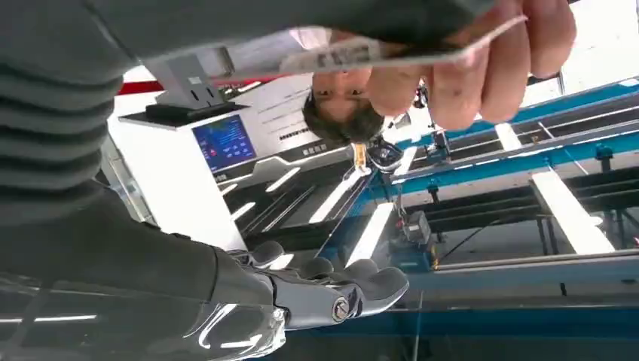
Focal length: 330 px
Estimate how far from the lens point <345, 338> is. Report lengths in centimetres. Point <345, 338> sits about 216.2 centimetres away.
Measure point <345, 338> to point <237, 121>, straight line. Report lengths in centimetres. 688.9 centimetres or so.
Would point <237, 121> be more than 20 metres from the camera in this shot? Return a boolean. False
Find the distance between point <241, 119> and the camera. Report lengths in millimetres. Looks like 7955 millimetres.
